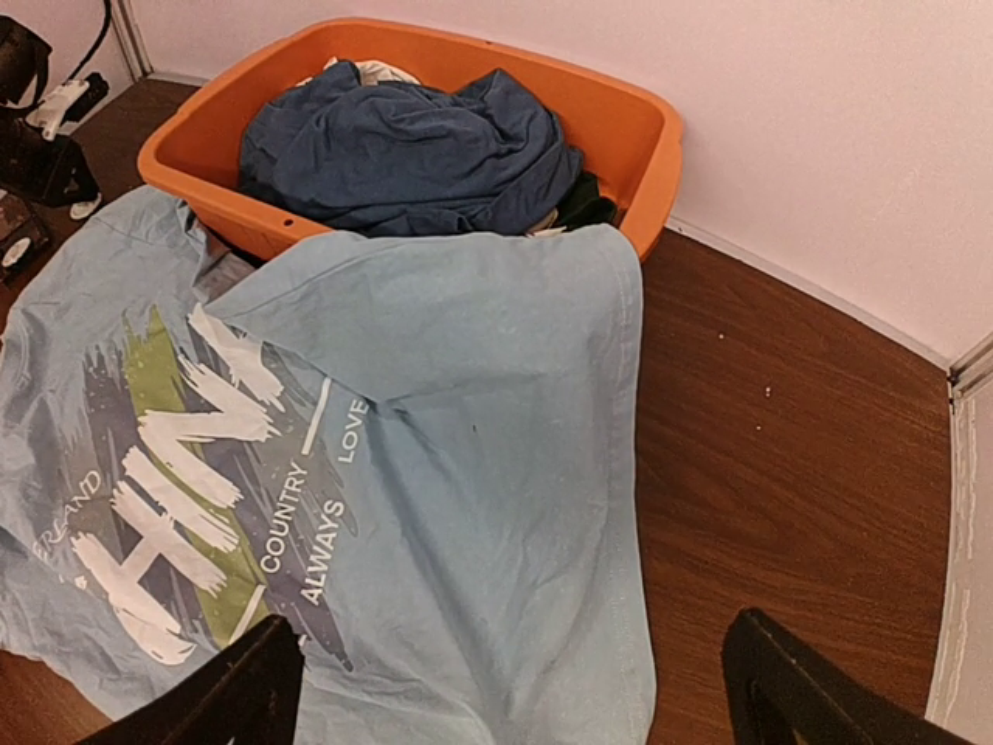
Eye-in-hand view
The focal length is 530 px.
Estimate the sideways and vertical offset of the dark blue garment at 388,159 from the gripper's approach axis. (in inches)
3.6 to the left / 3.3 up
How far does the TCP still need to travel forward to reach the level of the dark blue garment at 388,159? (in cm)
34.3
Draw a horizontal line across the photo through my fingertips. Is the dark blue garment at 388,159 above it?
yes
